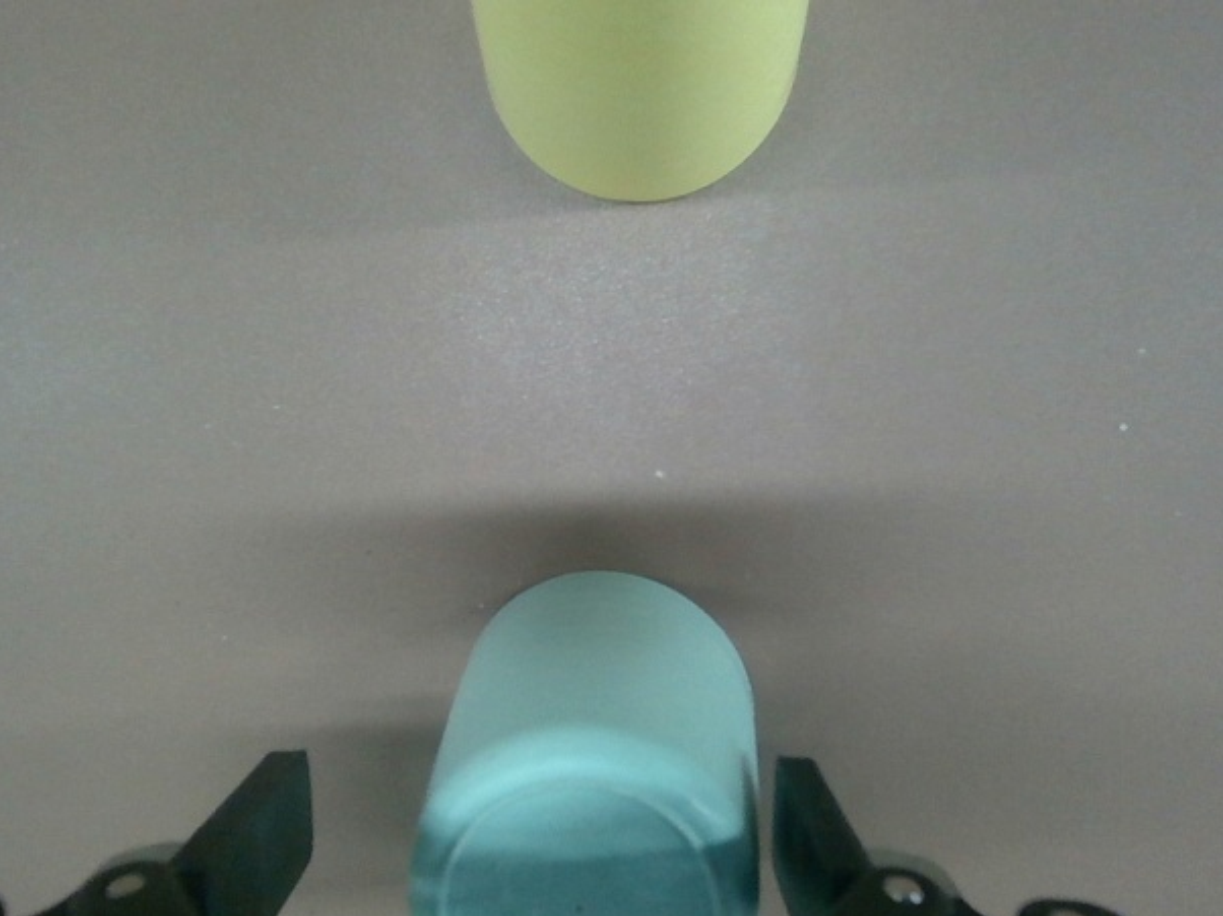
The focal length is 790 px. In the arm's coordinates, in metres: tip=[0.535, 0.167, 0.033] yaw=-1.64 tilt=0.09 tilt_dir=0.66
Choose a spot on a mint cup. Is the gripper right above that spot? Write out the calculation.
Mint cup: at (586, 837)
Spot straight below the gripper: (550, 776)
Offset right in the image ~ 0.010 m
Offset up in the image ~ 0.009 m, after correcting for the viewing angle (in raw pixels, the point is below the landing spot)
Image right, in the arm's axes = (cos(yaw), sin(yaw)) = (cos(-1.64), sin(-1.64)) = (-0.069, -0.998)
Image up, in the arm's axes = (-sin(yaw), cos(yaw)) = (0.998, -0.069)
Move = offset right * image right + offset up * image up = 0.010 * (-0.069, -0.998) + 0.009 * (0.998, -0.069) = (0.008, -0.011) m
New position = tip + move = (0.535, 0.167) + (0.008, -0.011) = (0.543, 0.156) m
Length of the move = sqrt(0.008**2 + (-0.011)**2) = 0.014 m
Lined up (within 0.02 m)? 0.014 < 0.02, so yes
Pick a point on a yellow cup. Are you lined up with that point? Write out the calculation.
Yellow cup: at (634, 100)
Spot straight below the gripper: (550, 776)
Offset right in the image ~ 0.019 m
Offset up in the image ~ 0.133 m
Image right, in the arm's axes = (cos(yaw), sin(yaw)) = (cos(-1.64), sin(-1.64)) = (-0.069, -0.998)
Image up, in the arm's axes = (-sin(yaw), cos(yaw)) = (0.998, -0.069)
Move = offset right * image right + offset up * image up = 0.019 * (-0.069, -0.998) + 0.133 * (0.998, -0.069) = (0.131, -0.028) m
New position = tip + move = (0.535, 0.167) + (0.131, -0.028) = (0.666, 0.139) m
Length of the move = sqrt(0.131**2 + (-0.028)**2) = 0.134 m
Lined up (within 0.02 m)? 0.134 >= 0.02, so no
